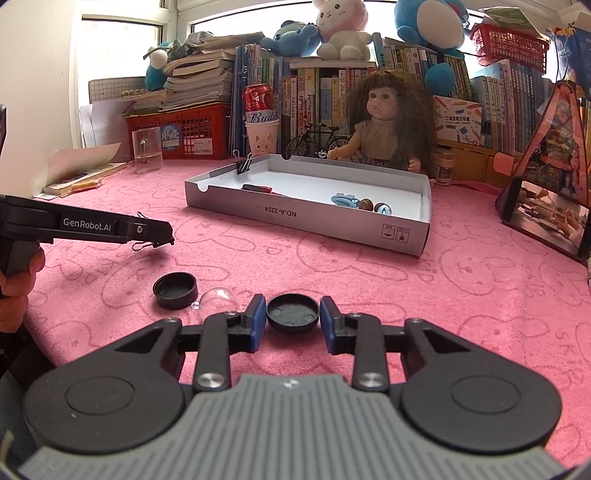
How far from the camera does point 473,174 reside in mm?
505

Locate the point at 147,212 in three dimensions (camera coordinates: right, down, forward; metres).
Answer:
(-0.199, -0.031, 0.345)

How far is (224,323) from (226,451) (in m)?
0.054

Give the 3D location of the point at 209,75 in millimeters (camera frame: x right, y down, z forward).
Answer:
(-208, -403, 591)

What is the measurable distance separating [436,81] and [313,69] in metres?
0.288

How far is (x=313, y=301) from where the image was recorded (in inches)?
6.30

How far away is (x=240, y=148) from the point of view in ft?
2.245

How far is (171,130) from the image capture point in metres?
0.700

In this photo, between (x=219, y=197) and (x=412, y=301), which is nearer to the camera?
(x=412, y=301)

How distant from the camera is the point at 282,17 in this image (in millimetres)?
687

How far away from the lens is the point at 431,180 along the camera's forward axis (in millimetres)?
482

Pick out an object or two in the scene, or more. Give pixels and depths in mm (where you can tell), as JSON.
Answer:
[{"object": "round black plastic cap", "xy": [175, 289], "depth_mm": 195}, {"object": "flat round black lid", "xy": [293, 313], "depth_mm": 157}, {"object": "grey cardboard tray", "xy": [296, 218], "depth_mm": 290}, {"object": "clear plastic dome", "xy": [218, 299]}]

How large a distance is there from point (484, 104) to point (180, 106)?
0.757m

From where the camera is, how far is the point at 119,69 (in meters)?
0.661

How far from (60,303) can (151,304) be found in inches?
3.77

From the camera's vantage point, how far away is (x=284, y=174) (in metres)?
0.511

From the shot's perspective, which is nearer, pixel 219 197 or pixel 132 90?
pixel 219 197

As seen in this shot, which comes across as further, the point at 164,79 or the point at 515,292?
the point at 164,79
